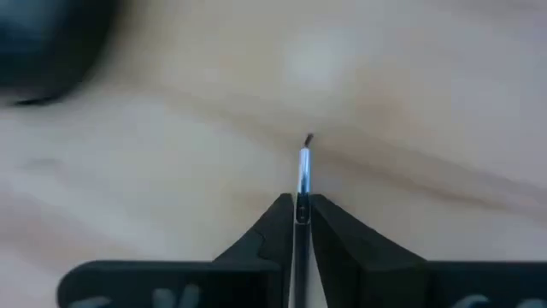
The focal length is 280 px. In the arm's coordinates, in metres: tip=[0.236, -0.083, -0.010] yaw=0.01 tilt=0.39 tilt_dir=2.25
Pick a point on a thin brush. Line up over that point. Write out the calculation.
Thin brush: at (302, 167)
Going straight down, the gripper lands at: (305, 196)
Error right in the image ≈ -0.001 m
Error up in the image ≈ 0.013 m
Image right, in the arm's axes = (cos(yaw), sin(yaw)) = (cos(0.01), sin(0.01)) = (1.000, 0.010)
Image up, in the arm's axes = (-sin(yaw), cos(yaw)) = (-0.010, 1.000)
Move = error right × image right + error up × image up = -0.001 × (1.000, 0.010) + 0.013 × (-0.010, 1.000) = (-0.001, 0.013) m
Target = tip + move = (0.236, -0.083) + (-0.001, 0.013) = (0.235, -0.070) m
Length of the move = √((-0.001)² + 0.013²) = 0.013 m
Lined up already (within 0.02 m)? 0.013 < 0.02, so yes
